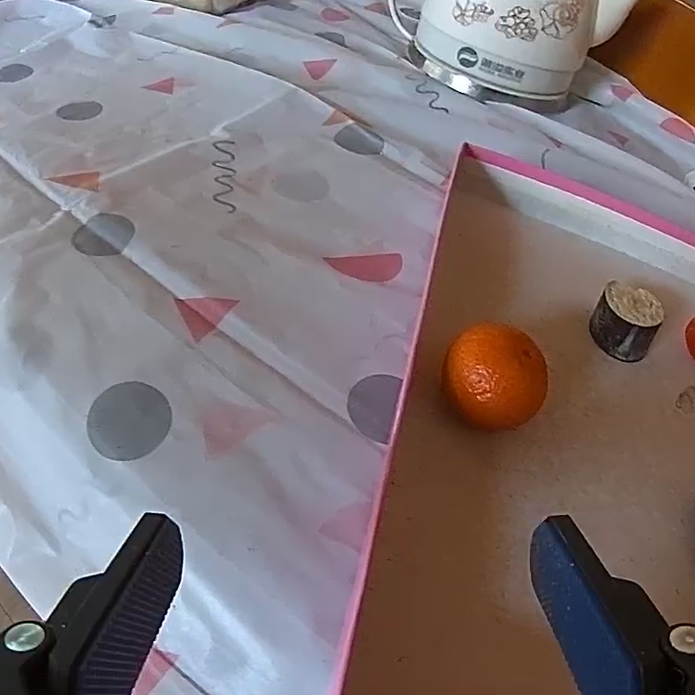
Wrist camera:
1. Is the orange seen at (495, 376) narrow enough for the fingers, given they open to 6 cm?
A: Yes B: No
A: Yes
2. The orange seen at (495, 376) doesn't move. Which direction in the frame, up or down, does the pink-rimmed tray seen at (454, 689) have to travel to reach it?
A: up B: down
A: up
